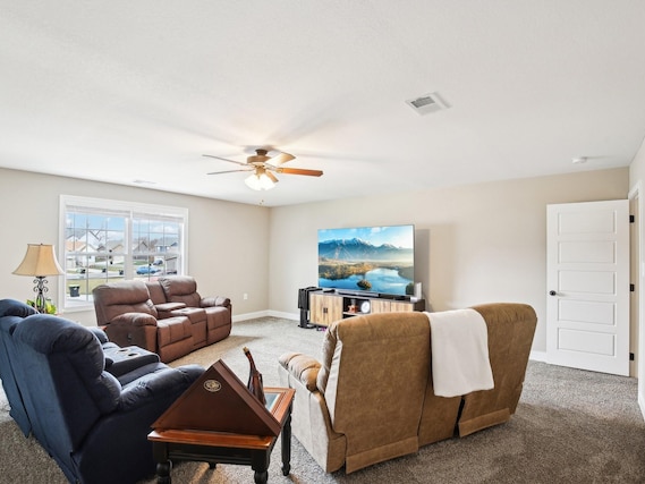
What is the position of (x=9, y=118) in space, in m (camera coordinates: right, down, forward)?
(-2.43, -0.96, 2.73)

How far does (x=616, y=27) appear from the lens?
1640 millimetres

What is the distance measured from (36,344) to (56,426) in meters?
0.52

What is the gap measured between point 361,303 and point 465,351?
3794 mm

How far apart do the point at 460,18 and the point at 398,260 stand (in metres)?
4.29

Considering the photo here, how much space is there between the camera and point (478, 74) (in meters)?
2.07

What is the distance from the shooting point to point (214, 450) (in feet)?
4.91

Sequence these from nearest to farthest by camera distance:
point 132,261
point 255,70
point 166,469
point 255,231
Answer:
point 166,469
point 255,70
point 132,261
point 255,231

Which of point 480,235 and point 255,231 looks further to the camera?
point 255,231

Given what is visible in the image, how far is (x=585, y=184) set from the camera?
4.47 m

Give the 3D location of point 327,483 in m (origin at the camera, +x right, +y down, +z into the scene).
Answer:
(0.03, 1.41, 2.08)

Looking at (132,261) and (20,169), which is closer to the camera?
(20,169)

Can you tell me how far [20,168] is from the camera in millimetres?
4364

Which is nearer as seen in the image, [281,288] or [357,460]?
[357,460]

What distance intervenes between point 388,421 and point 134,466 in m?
1.50

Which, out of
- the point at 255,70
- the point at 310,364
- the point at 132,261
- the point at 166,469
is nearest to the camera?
the point at 166,469

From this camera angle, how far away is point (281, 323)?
22.2 feet

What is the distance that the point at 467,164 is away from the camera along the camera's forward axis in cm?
416

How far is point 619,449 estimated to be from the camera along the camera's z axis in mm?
2528

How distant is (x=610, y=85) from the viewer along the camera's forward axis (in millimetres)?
2200

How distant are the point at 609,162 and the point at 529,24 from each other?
335cm

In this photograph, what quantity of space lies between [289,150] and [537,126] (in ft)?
7.16

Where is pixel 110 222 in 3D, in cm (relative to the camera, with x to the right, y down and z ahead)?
(-326, -30, 543)
